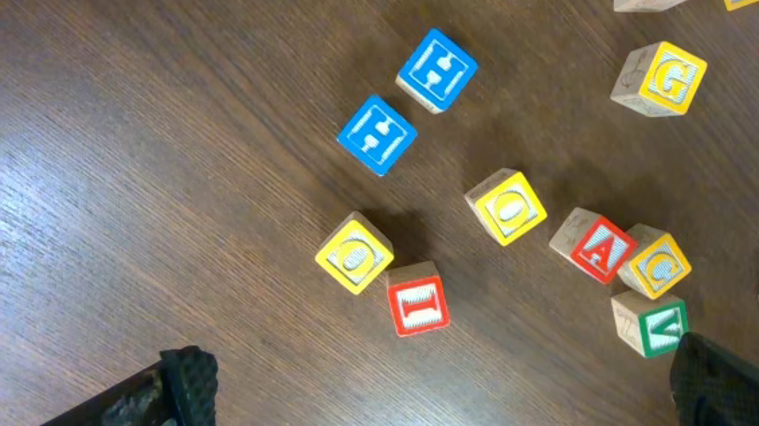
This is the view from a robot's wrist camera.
Prompt: With the gripper not moving, is it right or left that the block seen at (356, 253) must go in the image to align with it?
A. right B. left
Response: A. right

Prompt: Looking at this wrist camera image, in which direction, left or right, would the red-lettered cube seen at (589, 239) have to be shifted to sit in line with the gripper?
A. right B. left
Response: B. left

Prompt: Would the gripper's fingertips be past the red-lettered cube seen at (589, 239) after a 9 cm push forward?
A. Yes B. No
Response: B. No

